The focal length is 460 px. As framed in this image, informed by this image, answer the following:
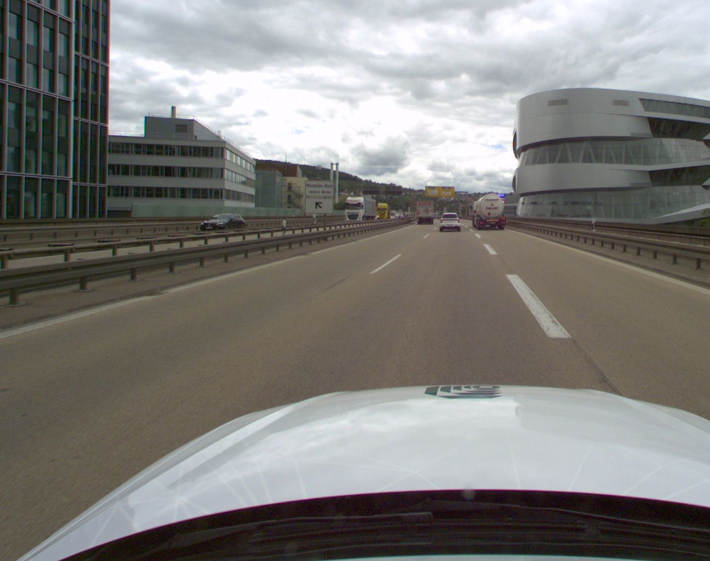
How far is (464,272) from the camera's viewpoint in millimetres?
11788

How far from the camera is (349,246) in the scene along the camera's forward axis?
22.8 m

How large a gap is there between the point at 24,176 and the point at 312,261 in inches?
1880

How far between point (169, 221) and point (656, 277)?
121 feet

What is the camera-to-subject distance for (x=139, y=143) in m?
86.1

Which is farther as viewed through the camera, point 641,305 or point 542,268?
point 542,268

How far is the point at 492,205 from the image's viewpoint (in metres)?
39.5

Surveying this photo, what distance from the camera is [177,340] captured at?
21.4 ft

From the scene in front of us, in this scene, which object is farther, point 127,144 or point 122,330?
point 127,144

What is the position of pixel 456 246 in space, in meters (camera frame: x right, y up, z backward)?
(4.75, 1.48, -20.75)

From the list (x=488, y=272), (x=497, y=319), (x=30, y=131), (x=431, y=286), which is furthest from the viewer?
(x=30, y=131)

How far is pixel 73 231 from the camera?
29545mm

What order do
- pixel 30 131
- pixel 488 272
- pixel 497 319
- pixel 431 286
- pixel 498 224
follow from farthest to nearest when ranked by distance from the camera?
pixel 30 131 > pixel 498 224 > pixel 488 272 > pixel 431 286 > pixel 497 319

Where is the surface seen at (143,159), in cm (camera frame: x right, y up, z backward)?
(-3485, 2105, -8639)

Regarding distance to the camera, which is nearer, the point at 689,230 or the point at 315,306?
the point at 315,306

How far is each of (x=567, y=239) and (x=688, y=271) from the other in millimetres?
13805

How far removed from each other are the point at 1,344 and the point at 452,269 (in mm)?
8994

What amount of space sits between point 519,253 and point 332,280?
8.80 m

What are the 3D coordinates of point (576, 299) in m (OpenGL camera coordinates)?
(3.89, -0.39, -7.54)

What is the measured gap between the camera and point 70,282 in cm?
1082

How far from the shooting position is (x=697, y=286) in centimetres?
815

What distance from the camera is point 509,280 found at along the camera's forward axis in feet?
32.9

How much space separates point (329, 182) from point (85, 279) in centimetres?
1682
